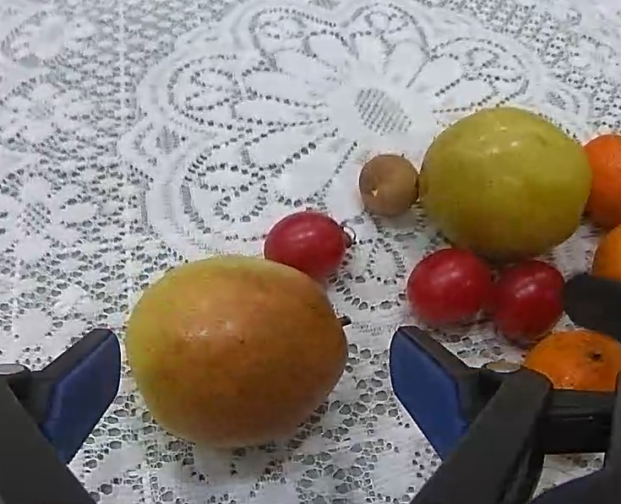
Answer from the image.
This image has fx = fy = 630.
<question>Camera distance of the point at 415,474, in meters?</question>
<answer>0.21 m.</answer>
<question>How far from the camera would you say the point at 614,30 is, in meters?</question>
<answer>0.41 m.</answer>
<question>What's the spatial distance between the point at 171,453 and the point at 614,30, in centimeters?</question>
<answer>41 cm.</answer>
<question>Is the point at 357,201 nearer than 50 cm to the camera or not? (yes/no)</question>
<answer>Yes.</answer>
